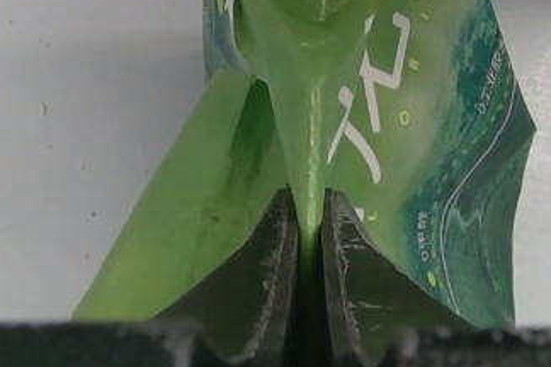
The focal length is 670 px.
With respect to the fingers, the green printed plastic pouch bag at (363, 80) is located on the right.
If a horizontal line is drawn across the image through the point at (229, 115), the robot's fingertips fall below it.
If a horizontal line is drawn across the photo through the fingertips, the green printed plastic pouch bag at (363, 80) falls above it.
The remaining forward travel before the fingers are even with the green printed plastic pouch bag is 3.0 cm.
